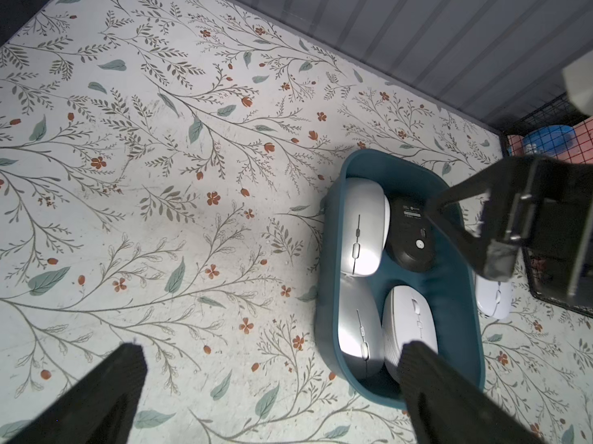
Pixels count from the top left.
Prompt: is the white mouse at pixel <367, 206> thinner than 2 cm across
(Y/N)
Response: N.

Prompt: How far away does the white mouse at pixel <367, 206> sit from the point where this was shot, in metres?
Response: Approx. 0.307 m.

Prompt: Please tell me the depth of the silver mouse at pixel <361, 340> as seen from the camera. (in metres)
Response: Approx. 0.278 m.

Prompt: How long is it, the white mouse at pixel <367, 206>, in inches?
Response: Approx. 4.1 in.

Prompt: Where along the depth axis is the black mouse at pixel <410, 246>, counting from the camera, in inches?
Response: Approx. 13.1 in.

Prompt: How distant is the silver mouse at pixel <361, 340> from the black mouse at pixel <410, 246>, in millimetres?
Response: Approx. 125 mm.

